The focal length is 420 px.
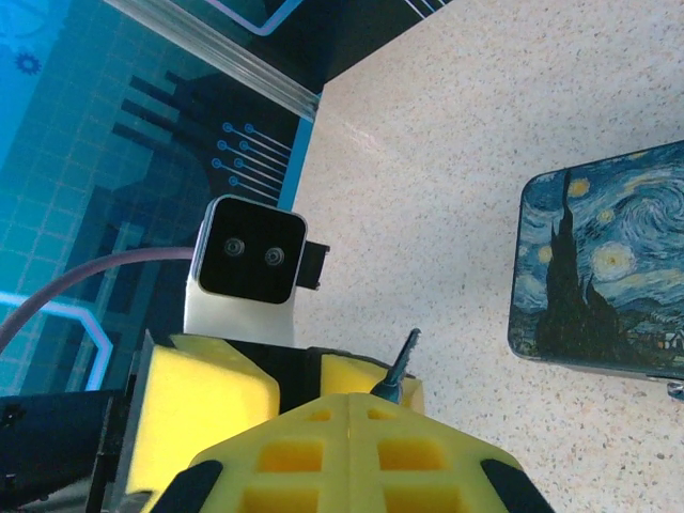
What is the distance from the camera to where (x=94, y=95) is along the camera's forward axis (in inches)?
25.47

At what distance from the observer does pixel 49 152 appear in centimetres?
61.0

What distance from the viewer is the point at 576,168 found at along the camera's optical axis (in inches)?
10.70

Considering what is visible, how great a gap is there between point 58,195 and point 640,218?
0.705 meters

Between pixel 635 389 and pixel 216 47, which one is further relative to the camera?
pixel 216 47

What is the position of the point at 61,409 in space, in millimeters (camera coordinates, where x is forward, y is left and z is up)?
(199, 136, -72)

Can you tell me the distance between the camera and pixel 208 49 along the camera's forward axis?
73.8cm

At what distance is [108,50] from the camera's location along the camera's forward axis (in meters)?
0.662

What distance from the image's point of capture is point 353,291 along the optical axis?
54.2 cm

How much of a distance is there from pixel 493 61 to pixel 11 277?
68.7 centimetres

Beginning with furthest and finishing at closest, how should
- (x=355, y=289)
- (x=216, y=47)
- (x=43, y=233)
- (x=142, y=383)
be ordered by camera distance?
1. (x=216, y=47)
2. (x=43, y=233)
3. (x=355, y=289)
4. (x=142, y=383)

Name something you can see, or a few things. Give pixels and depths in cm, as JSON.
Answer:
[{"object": "tin box", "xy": [599, 267], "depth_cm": 24.3}]

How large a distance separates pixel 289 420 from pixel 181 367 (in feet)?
0.126

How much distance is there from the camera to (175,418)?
0.319ft

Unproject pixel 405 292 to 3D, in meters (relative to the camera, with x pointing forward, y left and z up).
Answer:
(0.468, -0.069, -0.035)

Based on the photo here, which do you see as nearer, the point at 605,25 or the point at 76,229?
the point at 605,25

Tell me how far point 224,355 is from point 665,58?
1.300 ft

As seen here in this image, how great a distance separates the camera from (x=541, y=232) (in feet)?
0.912
